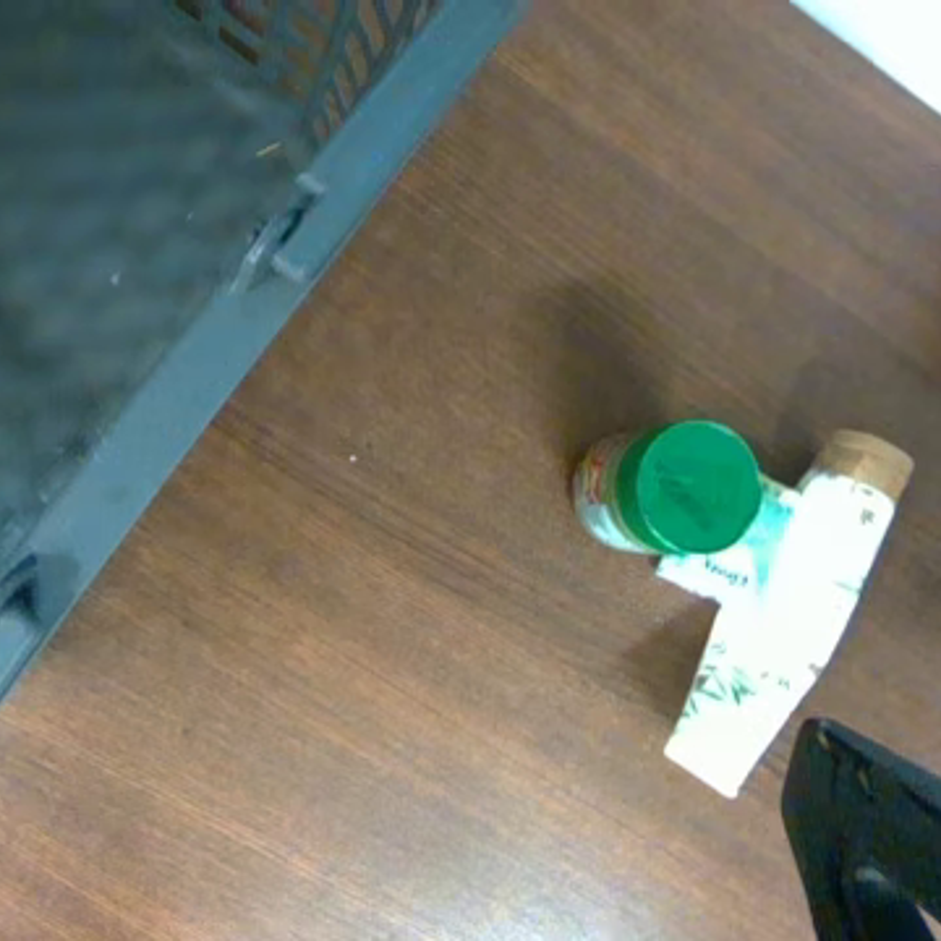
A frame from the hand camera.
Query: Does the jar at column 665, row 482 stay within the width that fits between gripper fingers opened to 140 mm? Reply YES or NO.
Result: YES
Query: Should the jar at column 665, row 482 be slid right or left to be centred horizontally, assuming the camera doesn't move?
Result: left
